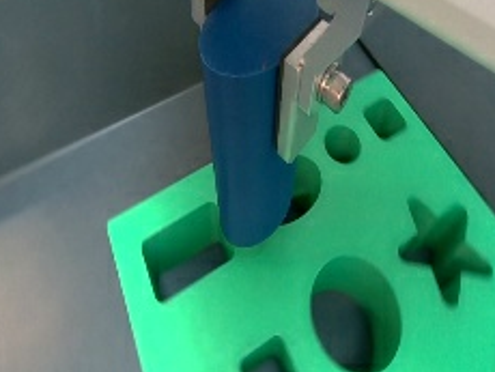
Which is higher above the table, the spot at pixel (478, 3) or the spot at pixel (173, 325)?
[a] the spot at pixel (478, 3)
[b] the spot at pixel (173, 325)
[a] the spot at pixel (478, 3)

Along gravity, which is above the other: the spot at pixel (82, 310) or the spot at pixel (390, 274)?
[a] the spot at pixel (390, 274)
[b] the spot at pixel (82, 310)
[a] the spot at pixel (390, 274)

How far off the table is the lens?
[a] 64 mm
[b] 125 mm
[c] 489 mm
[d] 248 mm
[d] 248 mm

